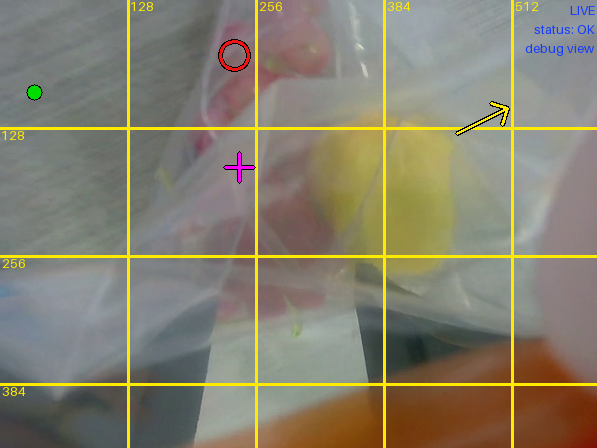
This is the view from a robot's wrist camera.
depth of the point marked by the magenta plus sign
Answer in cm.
The point marked by the magenta plus sign sits about 15.9 centimetres away.

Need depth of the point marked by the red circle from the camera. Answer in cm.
Maybe 15.1 centimetres.

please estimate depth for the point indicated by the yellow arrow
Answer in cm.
19.8 centimetres, roughly.

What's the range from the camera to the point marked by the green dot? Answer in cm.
About 14.1 centimetres from the camera.

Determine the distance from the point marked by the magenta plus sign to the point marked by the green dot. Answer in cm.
About 8.4 centimetres apart.

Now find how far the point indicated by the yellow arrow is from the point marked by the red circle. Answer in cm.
Straight line: 14.9 centimetres.

